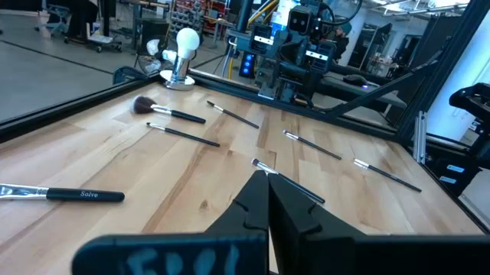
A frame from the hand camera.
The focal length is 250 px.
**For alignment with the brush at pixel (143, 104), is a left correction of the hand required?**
Yes.

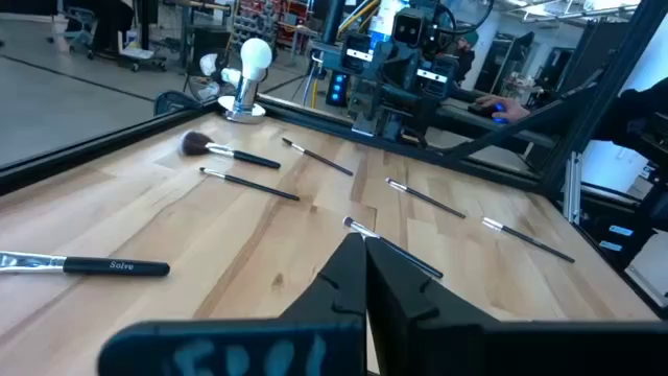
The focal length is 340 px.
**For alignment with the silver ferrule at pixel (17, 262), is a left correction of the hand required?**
Yes.

